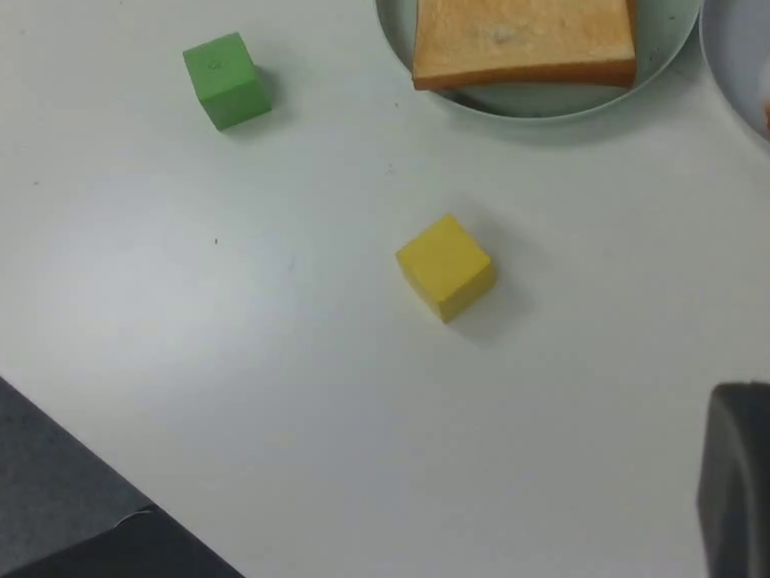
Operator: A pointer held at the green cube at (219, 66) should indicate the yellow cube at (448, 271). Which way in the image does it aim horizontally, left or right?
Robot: Right
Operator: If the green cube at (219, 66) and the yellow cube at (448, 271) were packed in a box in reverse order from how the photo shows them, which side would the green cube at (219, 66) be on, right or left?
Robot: Right
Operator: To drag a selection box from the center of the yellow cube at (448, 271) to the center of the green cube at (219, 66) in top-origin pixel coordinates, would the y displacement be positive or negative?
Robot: Negative
